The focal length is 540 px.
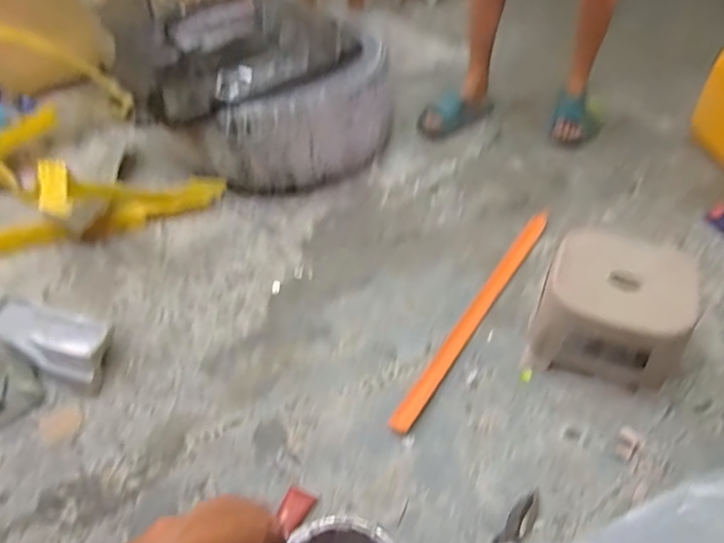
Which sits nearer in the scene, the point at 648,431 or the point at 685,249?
the point at 648,431

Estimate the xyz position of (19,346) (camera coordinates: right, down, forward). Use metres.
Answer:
(-0.649, 0.150, 1.104)

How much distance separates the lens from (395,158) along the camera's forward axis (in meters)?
1.52

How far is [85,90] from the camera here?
1.88 m

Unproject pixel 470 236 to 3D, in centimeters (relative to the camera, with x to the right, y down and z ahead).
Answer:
(26.6, -8.1, 131.1)

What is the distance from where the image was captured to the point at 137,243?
1.34 meters

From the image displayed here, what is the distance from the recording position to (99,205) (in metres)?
1.34

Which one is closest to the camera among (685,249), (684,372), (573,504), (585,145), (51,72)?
(573,504)

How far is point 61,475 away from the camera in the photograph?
37.66 inches

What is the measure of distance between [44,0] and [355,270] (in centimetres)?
119.7

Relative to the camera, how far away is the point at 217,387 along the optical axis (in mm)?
1051

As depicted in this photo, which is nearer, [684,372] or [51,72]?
[684,372]

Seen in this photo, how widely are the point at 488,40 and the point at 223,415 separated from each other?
3.942 ft

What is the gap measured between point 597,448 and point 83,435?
3.003 ft

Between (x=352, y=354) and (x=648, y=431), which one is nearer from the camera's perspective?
(x=648, y=431)

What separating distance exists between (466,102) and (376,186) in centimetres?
35.1

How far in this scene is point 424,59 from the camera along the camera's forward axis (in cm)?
202.5

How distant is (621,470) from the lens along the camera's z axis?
2.844ft

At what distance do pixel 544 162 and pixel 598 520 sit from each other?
0.96m

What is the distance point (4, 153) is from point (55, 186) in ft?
1.73

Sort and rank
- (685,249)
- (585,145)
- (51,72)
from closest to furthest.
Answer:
(685,249), (585,145), (51,72)

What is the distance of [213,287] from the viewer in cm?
123.6

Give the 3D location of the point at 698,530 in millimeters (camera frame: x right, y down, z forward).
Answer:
(460, 354, 670)
